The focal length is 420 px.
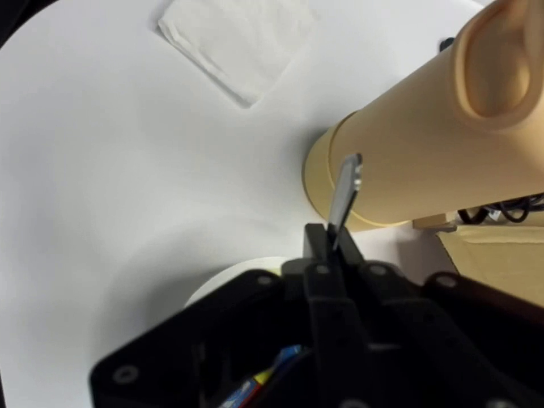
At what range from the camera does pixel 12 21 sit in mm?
298

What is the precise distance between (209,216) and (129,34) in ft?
0.521

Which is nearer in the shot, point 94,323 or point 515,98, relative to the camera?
point 515,98

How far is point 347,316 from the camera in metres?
0.098

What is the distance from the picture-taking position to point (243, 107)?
1.151ft

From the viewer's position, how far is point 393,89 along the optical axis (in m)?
0.258

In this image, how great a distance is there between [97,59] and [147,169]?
93 millimetres

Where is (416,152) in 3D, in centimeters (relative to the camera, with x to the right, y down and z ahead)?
(7.8, -2.8, 23.0)

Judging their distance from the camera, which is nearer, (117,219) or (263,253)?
(117,219)

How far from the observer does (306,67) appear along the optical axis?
0.379 metres

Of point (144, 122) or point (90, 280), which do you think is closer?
point (90, 280)

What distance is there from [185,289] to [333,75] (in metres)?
0.233

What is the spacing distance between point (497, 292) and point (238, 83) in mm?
275

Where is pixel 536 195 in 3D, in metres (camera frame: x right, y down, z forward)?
(0.263, -0.008, 0.431)

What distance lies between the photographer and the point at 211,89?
13.51 inches

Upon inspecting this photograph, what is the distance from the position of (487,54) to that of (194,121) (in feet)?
0.706

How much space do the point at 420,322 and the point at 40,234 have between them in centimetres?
26.8

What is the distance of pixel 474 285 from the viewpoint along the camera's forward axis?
0.400 feet

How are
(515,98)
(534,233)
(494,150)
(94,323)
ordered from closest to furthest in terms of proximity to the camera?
(515,98) < (494,150) < (94,323) < (534,233)

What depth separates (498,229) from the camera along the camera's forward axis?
358 millimetres

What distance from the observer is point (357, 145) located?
28.2cm

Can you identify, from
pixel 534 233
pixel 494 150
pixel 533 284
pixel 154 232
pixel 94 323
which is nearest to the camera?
pixel 494 150

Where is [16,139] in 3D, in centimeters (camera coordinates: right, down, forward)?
(-18.1, -4.6, 28.5)
